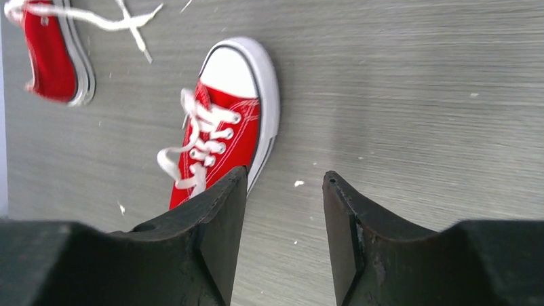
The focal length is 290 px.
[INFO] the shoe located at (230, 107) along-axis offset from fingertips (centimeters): 11.7
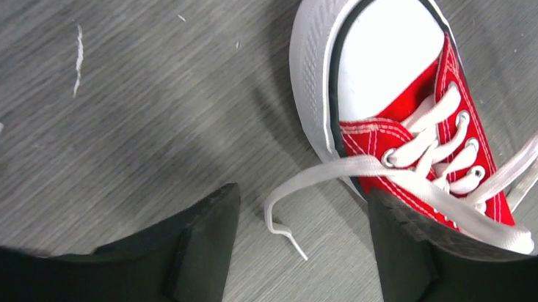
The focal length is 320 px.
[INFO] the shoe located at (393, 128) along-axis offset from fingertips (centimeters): 1.5
